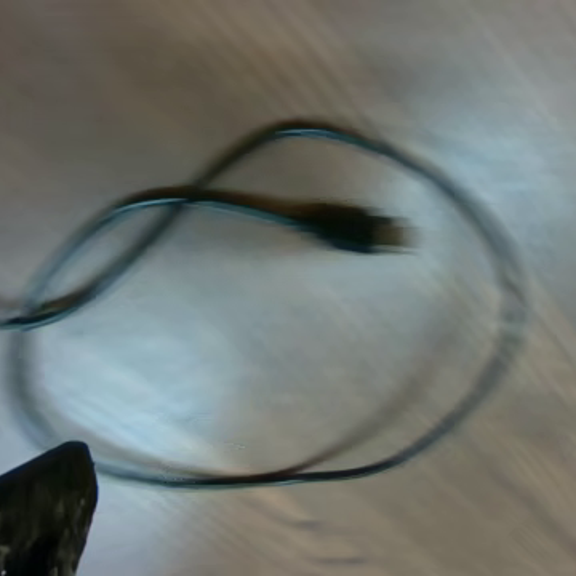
> How much does the small plug near [357, 231] measure along its longest side (cm)? A rough figure will do. Say it as you would aloud.
Five centimetres.
> What does the small plug near [357, 231] measure across (cm)? A rough figure will do. Say it as you would aloud.
Two centimetres.
